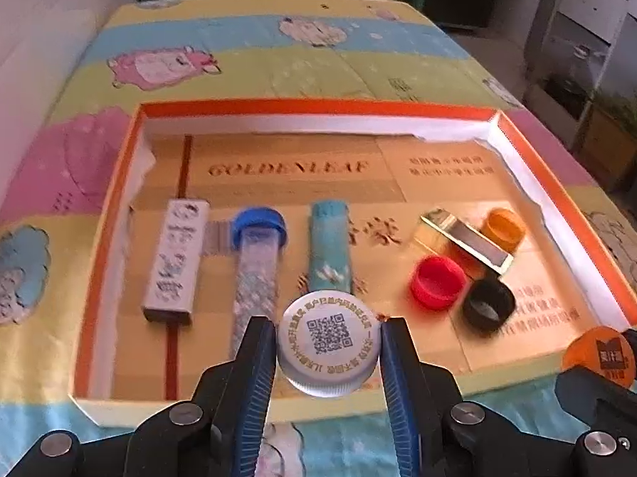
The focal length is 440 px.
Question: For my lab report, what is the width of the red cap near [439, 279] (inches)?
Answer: Roughly 1.2 in.

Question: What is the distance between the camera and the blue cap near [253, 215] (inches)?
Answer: Roughly 9.1 in from the viewpoint.

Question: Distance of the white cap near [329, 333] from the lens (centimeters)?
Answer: It's roughly 11.9 cm from the lens.

